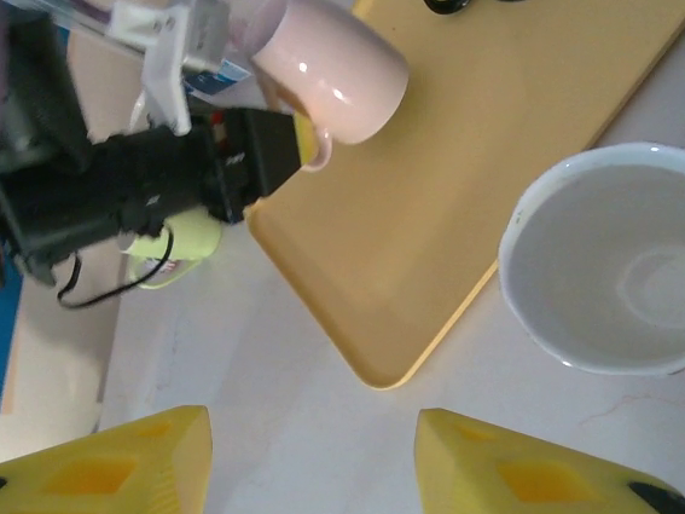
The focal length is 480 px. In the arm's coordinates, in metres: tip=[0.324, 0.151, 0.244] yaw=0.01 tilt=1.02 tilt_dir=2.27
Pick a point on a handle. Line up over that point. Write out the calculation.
Handle: pixel (456, 4)
Spot straight below the gripper: (624, 402)
Offset right in the image ≈ -0.066 m
Offset up in the image ≈ 0.286 m
Image right, in the arm's axes = (cos(yaw), sin(yaw)) = (cos(0.01), sin(0.01)) = (1.000, 0.010)
Image up, in the arm's axes = (-sin(yaw), cos(yaw)) = (-0.010, 1.000)
Move = offset right × image right + offset up × image up = -0.066 × (1.000, 0.010) + 0.286 × (-0.010, 1.000) = (-0.069, 0.285) m
Goal = tip + move = (0.324, 0.151) + (-0.069, 0.285) = (0.255, 0.436) m
Distance to move = √((-0.069)² + 0.285²) = 0.293 m
Lined up before moving (within 0.02 m)? 0.293 ≥ 0.02, so no
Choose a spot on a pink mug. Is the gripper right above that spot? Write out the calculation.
Pink mug: pixel (326, 64)
Spot straight below the gripper: (624, 402)
Offset right in the image ≈ -0.113 m
Offset up in the image ≈ 0.208 m
Image right, in the arm's axes = (cos(yaw), sin(yaw)) = (cos(0.01), sin(0.01)) = (1.000, 0.010)
Image up, in the arm's axes = (-sin(yaw), cos(yaw)) = (-0.010, 1.000)
Move = offset right × image right + offset up × image up = -0.113 × (1.000, 0.010) + 0.208 × (-0.010, 1.000) = (-0.115, 0.207) m
Goal = tip + move = (0.324, 0.151) + (-0.115, 0.207) = (0.209, 0.358) m
Distance to move = √((-0.115)² + 0.207²) = 0.237 m
Lined up (within 0.02 m)? 0.237 ≥ 0.02, so no
